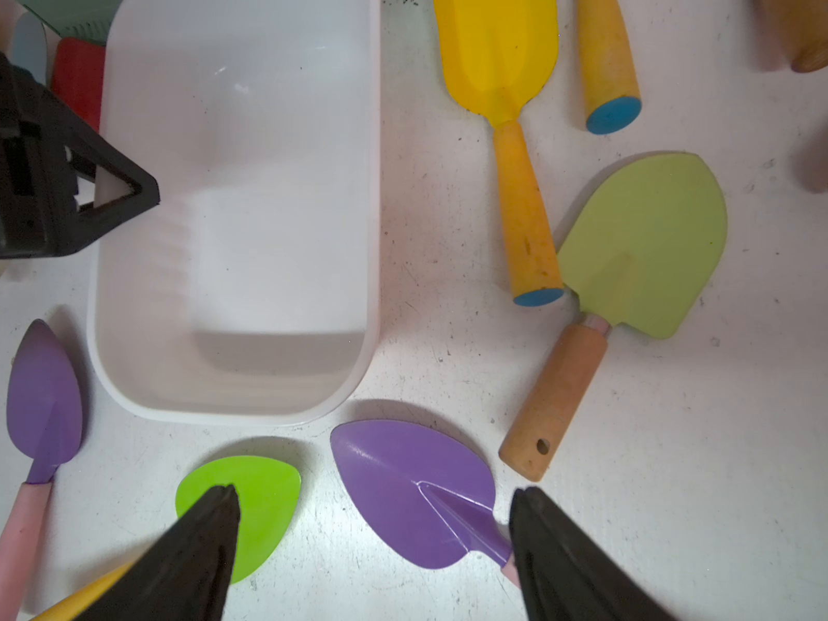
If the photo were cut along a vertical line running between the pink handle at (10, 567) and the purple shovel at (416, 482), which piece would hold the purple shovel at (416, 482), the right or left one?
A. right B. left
A. right

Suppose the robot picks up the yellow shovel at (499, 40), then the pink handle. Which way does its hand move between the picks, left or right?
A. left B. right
A. left

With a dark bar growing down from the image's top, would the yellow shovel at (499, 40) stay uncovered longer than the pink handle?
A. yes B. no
B. no

